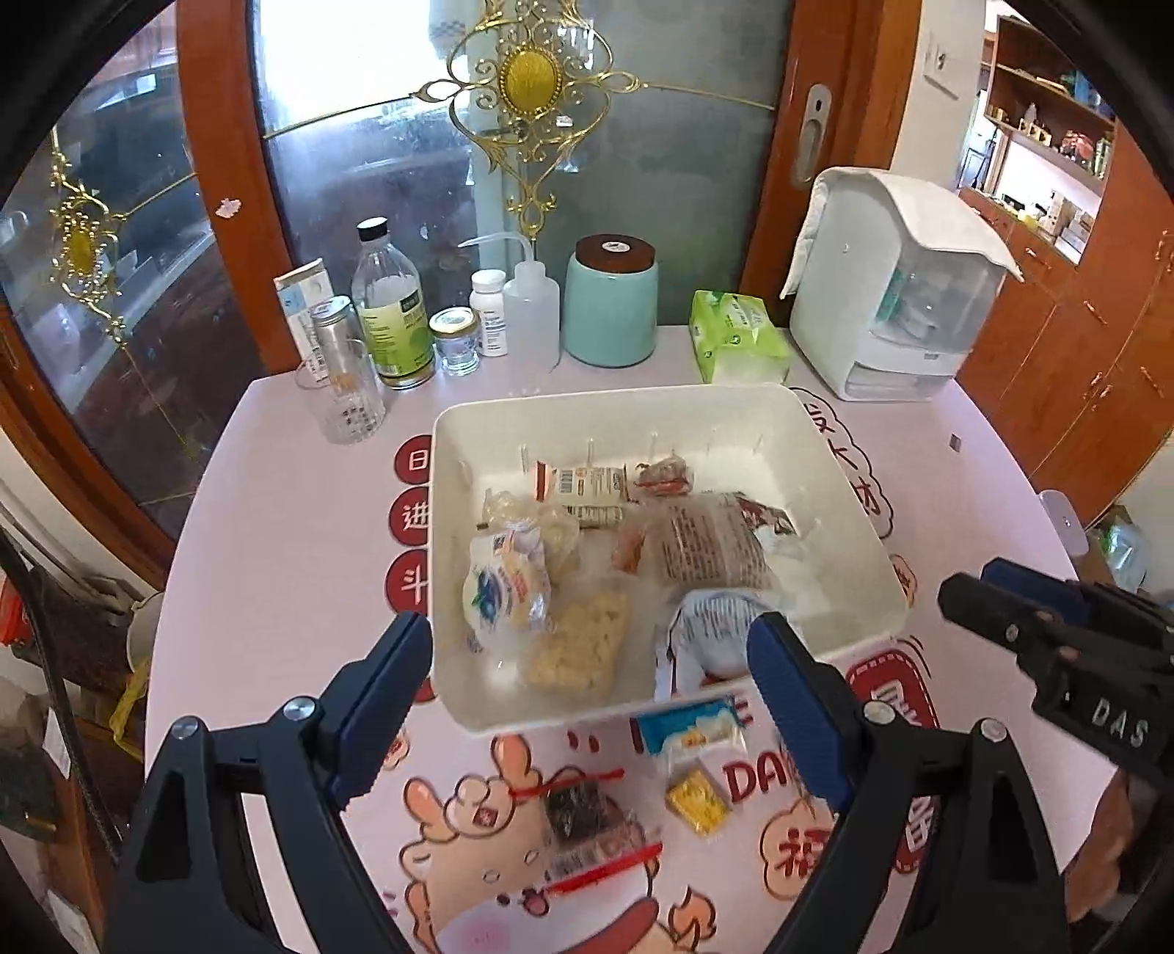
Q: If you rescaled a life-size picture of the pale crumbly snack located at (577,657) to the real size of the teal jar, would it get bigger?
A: Yes
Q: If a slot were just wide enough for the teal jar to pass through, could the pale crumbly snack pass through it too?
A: Yes
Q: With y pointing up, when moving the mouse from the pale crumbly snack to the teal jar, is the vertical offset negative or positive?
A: Positive
